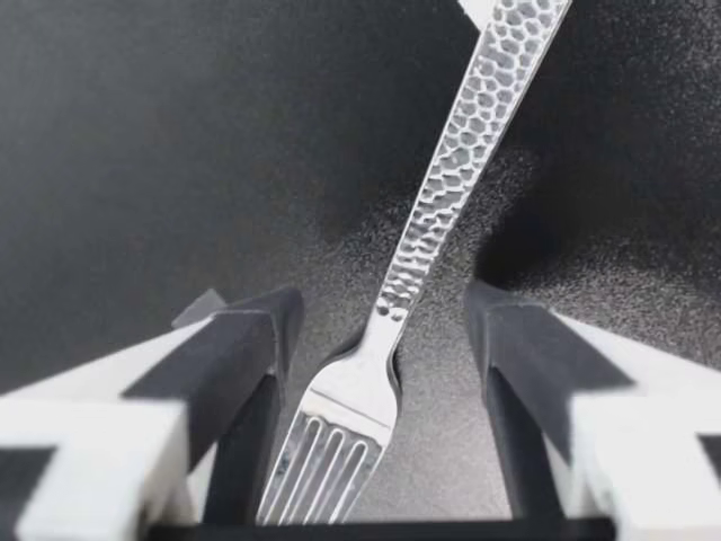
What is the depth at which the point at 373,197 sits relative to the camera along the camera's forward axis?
0.534 feet

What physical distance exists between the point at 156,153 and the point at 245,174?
0.076 feet

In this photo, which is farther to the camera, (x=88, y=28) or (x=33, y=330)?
(x=33, y=330)

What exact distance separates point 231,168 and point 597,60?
3.33 inches

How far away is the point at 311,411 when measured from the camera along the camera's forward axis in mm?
189

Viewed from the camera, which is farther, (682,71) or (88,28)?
(88,28)

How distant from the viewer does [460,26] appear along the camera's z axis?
143 millimetres

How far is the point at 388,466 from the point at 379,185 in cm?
7.7

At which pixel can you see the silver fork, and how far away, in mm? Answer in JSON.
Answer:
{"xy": [439, 215], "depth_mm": 159}

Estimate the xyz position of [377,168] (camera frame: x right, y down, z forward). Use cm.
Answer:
(-0.1, -2.2, 16.0)

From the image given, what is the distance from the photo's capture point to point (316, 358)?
0.183m

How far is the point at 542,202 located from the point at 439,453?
0.072 metres

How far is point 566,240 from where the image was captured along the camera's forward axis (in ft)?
0.506

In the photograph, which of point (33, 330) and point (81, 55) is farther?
point (33, 330)

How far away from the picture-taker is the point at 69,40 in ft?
0.547

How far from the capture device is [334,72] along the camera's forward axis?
15.4cm

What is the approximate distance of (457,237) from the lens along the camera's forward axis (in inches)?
6.29

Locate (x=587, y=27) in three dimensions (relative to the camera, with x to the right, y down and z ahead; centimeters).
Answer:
(3.9, -4.6, 13.7)
